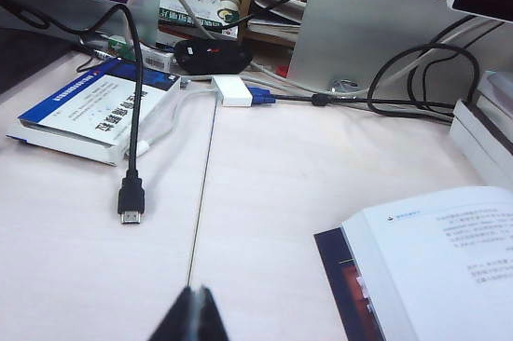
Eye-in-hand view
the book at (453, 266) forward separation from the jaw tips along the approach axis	14.4 cm.
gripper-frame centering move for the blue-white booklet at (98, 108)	Left by 13.4 cm / down by 10.6 cm.
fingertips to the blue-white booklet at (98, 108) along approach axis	31.9 cm.
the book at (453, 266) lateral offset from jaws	Right by 15.4 cm.
